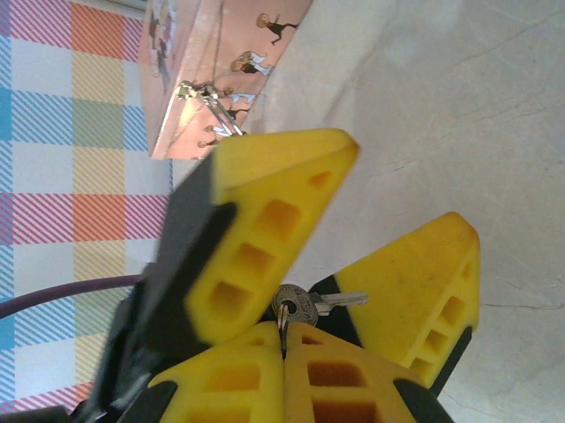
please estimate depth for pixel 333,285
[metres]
around 0.152 m
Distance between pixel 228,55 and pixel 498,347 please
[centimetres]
around 28.5 cm
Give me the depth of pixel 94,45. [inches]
around 25.4 in
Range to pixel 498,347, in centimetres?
around 16.0 cm
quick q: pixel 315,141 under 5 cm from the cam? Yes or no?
no
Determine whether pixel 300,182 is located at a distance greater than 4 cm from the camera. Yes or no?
yes
